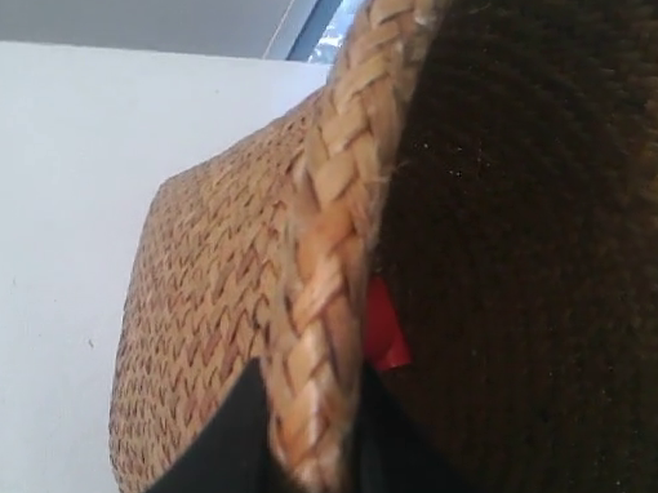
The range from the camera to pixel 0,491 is 14.2 inches.
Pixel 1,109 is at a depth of 20.9 inches.
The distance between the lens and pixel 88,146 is 21.7 inches.
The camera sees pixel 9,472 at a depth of 14.5 inches.
